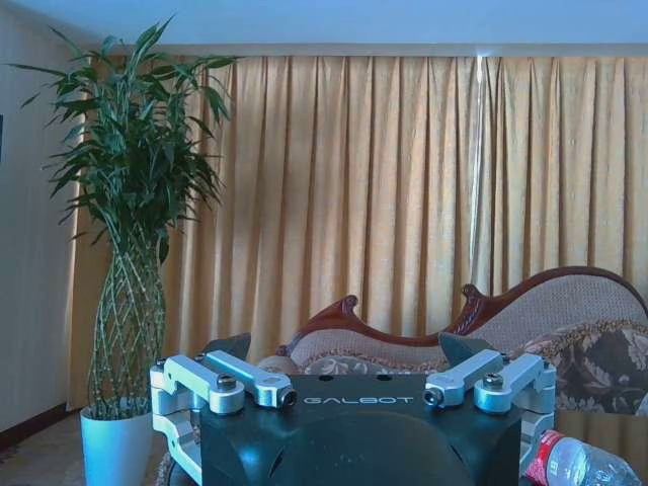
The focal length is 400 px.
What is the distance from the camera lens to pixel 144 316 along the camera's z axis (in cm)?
182.6

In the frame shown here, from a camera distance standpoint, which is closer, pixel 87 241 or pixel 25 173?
pixel 25 173

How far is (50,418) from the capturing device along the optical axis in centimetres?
239.6

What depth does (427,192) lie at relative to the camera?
2.435 metres

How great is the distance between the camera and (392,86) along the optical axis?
2480 mm

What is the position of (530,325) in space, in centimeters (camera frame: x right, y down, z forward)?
(91.4, 34.5, 177.4)

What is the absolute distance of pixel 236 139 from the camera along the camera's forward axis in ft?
8.340

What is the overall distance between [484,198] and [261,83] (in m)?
1.572

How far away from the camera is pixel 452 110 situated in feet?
8.001

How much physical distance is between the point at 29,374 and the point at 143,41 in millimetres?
1941

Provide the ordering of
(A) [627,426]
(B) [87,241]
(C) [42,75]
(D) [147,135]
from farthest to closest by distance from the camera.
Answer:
(B) [87,241]
(C) [42,75]
(D) [147,135]
(A) [627,426]

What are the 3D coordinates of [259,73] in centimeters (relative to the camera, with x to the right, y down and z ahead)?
(-42.4, -112.4, 254.8)

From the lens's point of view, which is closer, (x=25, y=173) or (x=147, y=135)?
(x=147, y=135)

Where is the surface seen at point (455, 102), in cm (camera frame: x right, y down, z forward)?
(79.5, -89.6, 243.9)

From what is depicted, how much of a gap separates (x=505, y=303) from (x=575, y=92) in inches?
59.20

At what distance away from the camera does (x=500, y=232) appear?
2408 mm

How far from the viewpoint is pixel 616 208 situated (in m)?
2.363

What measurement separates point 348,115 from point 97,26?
1479 mm

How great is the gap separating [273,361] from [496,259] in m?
1.469

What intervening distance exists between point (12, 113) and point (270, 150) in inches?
54.31

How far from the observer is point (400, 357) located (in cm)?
177.3

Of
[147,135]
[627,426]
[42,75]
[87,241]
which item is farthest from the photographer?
[87,241]

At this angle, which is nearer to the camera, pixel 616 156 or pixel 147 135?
pixel 147 135
